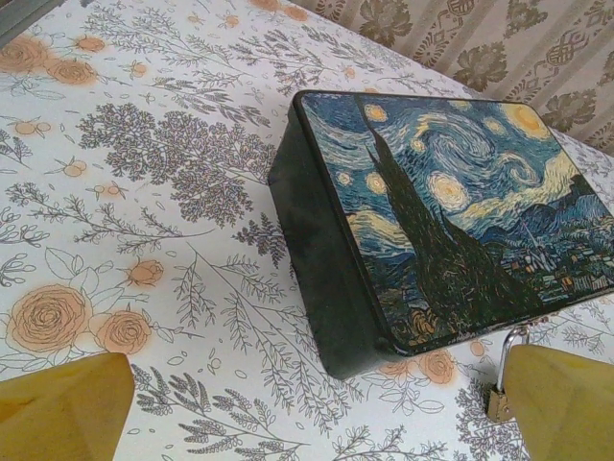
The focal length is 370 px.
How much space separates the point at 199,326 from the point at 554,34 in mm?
509

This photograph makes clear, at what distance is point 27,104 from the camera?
275mm

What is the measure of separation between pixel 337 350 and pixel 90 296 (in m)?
0.153

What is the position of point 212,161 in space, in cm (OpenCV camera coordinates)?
(-7.9, -5.6, 30.3)

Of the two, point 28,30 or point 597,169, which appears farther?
point 597,169

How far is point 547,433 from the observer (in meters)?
0.078

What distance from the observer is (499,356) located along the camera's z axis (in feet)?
0.981

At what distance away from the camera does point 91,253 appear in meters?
0.237

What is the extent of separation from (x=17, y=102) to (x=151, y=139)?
95 millimetres

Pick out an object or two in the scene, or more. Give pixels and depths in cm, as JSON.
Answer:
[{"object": "blue painted tin box", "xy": [451, 211], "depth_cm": 23.8}, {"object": "tiny gold padlock", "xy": [499, 403], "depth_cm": 25.9}]

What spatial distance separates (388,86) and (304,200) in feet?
0.848

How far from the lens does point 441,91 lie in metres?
0.471

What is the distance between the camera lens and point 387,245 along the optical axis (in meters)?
0.207

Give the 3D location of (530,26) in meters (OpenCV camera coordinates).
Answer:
(0.261, -0.243, 0.440)

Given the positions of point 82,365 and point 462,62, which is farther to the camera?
point 462,62

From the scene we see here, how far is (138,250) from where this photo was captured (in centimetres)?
24.8

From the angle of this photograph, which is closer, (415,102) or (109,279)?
(109,279)

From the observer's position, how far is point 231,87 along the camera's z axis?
352 mm
